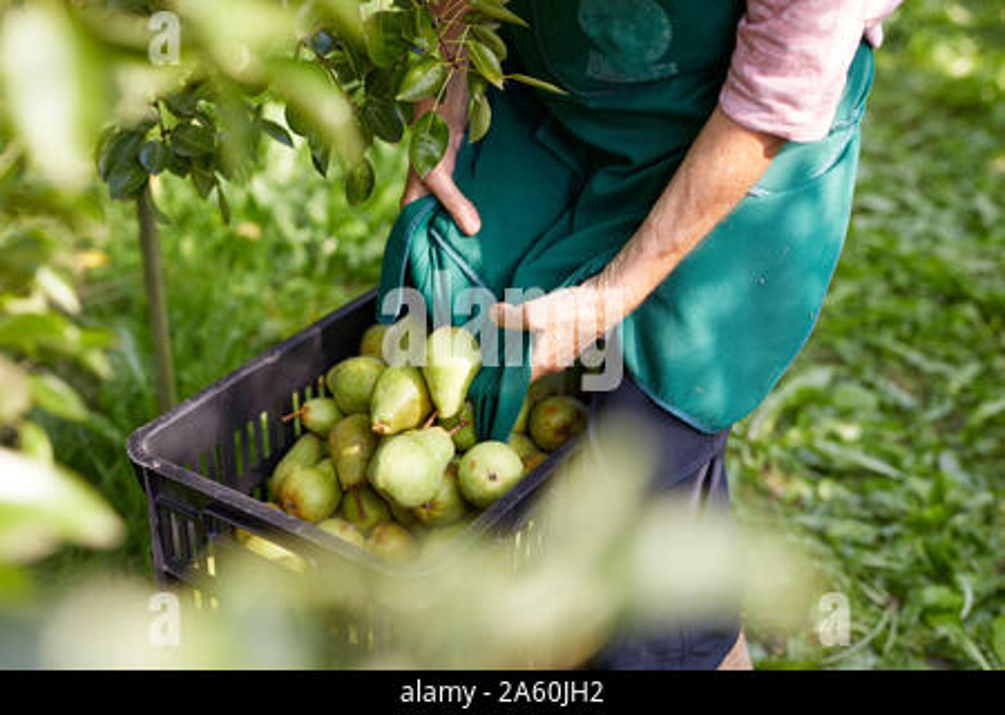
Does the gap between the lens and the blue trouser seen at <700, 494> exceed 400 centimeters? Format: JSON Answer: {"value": false}
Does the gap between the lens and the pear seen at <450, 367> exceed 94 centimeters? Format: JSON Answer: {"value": true}
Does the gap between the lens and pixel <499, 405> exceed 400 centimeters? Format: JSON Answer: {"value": false}
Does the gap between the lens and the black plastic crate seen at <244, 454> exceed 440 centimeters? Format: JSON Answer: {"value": false}
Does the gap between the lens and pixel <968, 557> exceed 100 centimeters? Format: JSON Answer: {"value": true}
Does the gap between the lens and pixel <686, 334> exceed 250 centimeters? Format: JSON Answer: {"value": false}
